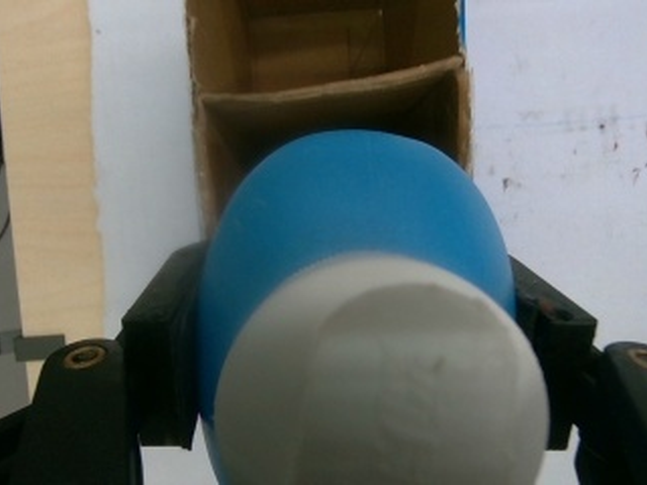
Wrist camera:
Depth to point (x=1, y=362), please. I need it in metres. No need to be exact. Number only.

1.03

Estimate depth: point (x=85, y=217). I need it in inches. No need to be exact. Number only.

14

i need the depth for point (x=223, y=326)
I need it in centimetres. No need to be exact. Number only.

7

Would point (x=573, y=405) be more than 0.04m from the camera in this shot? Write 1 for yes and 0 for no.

1

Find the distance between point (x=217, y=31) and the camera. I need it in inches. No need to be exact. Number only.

8

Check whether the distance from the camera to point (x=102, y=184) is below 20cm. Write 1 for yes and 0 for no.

0

